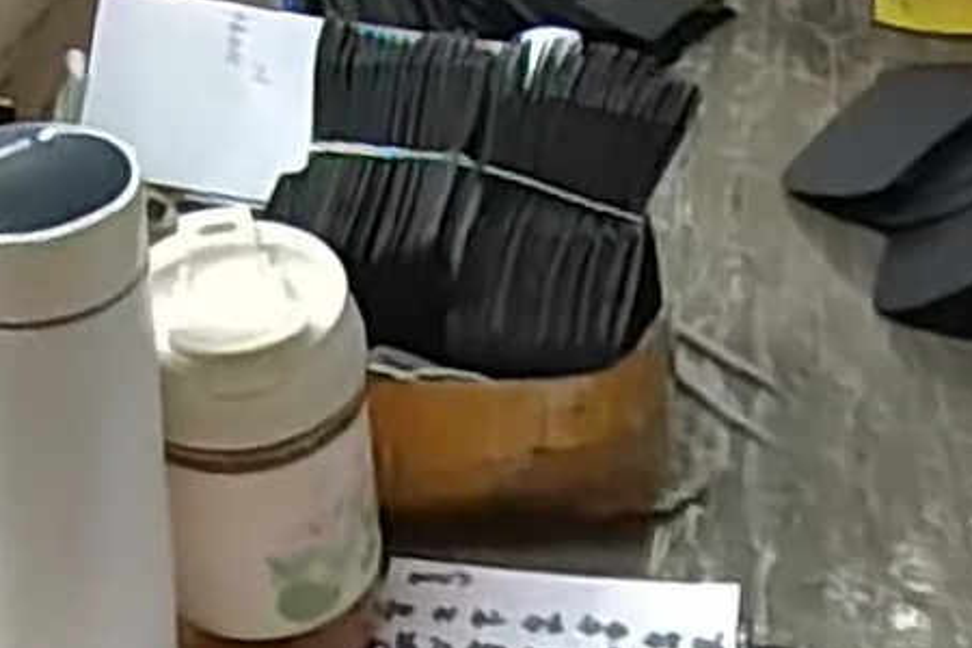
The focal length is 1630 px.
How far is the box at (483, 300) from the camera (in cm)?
65.7
